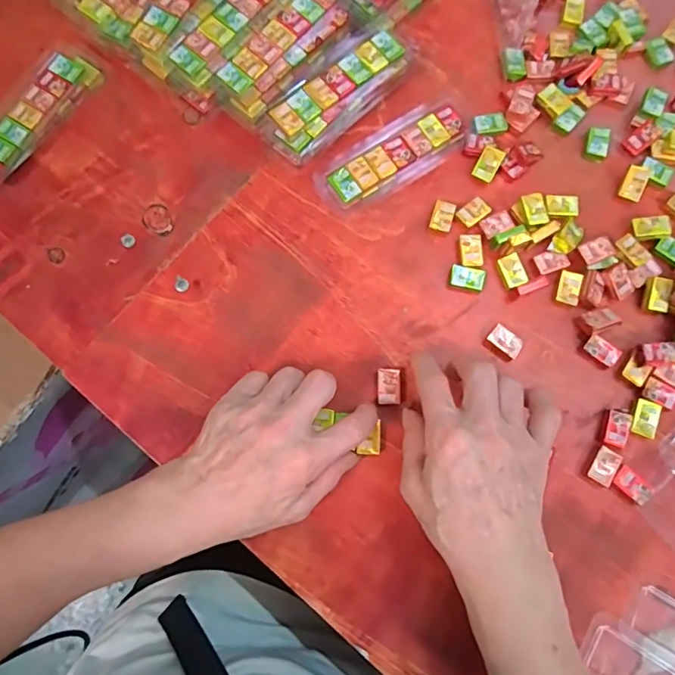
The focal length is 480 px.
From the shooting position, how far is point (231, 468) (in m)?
0.287

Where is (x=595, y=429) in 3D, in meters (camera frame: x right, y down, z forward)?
(0.189, 0.067, 0.355)

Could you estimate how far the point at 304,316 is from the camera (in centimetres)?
37.1

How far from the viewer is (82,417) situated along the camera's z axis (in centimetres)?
52.3

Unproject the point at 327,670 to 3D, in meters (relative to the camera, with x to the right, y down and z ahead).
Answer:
(-0.008, 0.267, 0.388)

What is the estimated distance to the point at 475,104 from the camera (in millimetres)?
415

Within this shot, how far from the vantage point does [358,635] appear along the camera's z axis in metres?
0.324

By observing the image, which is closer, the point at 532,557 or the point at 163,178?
the point at 532,557

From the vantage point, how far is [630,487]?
337 millimetres

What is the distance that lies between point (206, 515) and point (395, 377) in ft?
0.517

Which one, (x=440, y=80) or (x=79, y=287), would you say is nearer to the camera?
(x=79, y=287)

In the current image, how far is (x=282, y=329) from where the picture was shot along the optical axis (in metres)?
0.368

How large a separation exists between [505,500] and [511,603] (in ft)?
0.170

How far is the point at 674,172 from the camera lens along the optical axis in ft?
1.283

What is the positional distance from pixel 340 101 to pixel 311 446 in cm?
26.4

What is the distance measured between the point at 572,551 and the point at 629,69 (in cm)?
39.6

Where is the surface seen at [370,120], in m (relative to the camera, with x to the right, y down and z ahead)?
(0.028, -0.183, 0.409)

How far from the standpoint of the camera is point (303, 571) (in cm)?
33.4

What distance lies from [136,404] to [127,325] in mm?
61

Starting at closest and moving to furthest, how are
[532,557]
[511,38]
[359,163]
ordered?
1. [532,557]
2. [359,163]
3. [511,38]

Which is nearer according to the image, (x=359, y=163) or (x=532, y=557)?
(x=532, y=557)

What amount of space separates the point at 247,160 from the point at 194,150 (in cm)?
4.6

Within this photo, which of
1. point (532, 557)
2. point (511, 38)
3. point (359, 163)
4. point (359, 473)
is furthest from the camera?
point (511, 38)
